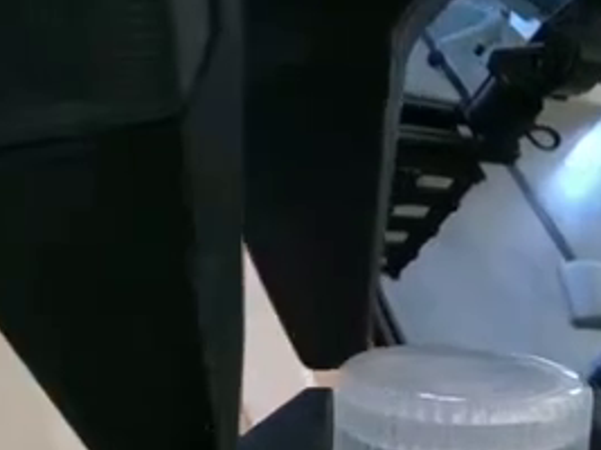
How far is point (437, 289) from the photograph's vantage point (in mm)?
1866

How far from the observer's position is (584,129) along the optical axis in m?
2.98

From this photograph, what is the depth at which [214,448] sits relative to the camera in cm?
7.7

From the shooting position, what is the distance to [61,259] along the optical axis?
6.8cm

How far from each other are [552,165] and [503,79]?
2.04m

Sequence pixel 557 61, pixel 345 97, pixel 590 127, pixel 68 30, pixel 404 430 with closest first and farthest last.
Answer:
pixel 68 30 → pixel 404 430 → pixel 345 97 → pixel 557 61 → pixel 590 127

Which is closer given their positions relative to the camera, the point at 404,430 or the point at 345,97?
the point at 404,430

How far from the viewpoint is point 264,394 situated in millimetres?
455

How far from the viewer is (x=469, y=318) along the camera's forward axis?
1842 millimetres

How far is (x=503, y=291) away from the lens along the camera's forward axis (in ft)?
6.53

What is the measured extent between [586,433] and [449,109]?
694 millimetres

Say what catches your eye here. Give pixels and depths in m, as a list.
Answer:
- cap (460, 435): 0.088 m

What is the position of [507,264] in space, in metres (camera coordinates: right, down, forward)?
(0.605, 0.115, 2.084)

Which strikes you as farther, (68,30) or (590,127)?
(590,127)

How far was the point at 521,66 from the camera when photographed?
71.6cm

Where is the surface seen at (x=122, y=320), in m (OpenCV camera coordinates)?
(-0.017, 0.009, 0.071)
